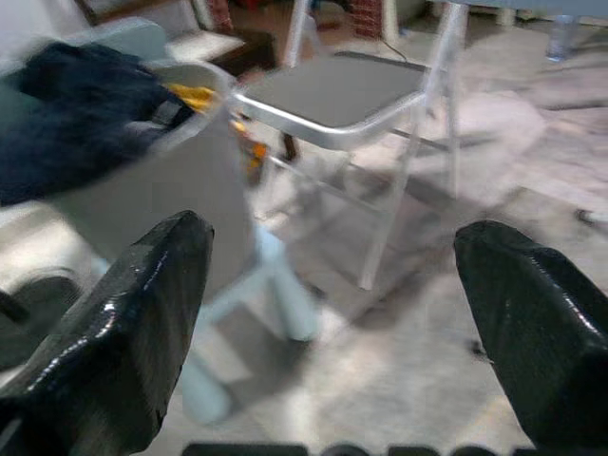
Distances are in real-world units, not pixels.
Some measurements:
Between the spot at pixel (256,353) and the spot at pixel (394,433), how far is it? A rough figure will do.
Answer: 34 cm.
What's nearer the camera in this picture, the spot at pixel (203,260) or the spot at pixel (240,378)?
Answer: The spot at pixel (203,260).
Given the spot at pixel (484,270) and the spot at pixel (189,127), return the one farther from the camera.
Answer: The spot at pixel (189,127).
